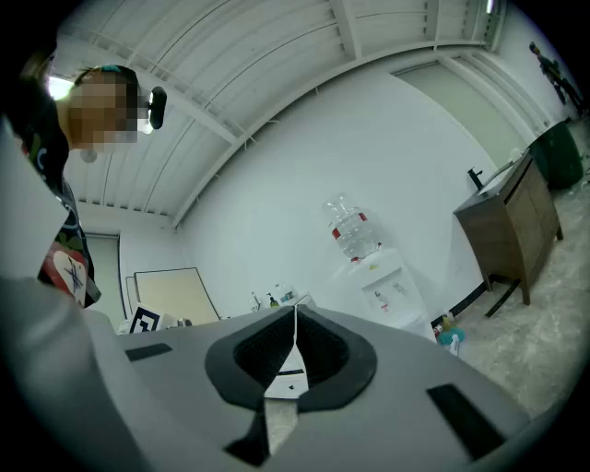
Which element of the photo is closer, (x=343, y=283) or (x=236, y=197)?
(x=343, y=283)

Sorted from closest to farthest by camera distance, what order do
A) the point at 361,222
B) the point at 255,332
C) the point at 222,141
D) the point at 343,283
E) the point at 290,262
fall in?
the point at 255,332
the point at 361,222
the point at 343,283
the point at 290,262
the point at 222,141

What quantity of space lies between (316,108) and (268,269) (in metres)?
1.883

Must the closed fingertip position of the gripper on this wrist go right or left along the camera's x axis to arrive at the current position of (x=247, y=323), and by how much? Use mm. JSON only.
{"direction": "left", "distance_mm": 22}

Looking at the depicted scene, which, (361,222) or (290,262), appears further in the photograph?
(290,262)

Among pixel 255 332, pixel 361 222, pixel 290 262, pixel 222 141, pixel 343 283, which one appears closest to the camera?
pixel 255 332

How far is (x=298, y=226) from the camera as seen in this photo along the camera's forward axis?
4.062ft

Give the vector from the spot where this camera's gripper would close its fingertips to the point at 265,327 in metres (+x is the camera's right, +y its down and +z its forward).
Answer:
(-0.010, 0.000, -0.037)

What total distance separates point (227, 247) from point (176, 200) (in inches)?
54.80

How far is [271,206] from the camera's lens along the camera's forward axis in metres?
1.368

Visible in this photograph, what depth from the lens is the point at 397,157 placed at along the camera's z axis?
94.0cm

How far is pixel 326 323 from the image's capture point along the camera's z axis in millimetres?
73

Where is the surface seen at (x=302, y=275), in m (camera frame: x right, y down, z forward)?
(0.057, 0.347, 1.184)

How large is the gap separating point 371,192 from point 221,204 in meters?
1.723

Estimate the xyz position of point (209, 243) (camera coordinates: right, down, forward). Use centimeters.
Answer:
(-118.9, 11.7, 173.7)

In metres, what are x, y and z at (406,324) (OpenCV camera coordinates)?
(0.590, 0.482, 0.556)

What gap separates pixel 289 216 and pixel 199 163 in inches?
61.87

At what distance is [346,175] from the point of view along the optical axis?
1109 mm

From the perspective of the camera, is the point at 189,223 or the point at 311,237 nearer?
the point at 311,237

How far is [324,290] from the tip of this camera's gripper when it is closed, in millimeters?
1100

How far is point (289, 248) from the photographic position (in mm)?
1256

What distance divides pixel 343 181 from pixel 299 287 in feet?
3.279

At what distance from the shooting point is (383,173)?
3.233ft

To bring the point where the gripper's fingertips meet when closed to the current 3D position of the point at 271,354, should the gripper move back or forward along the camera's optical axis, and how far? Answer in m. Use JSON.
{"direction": "back", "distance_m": 0.033}

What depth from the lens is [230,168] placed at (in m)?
1.691

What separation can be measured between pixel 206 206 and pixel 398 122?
8.464 ft

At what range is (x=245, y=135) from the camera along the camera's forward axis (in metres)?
1.458
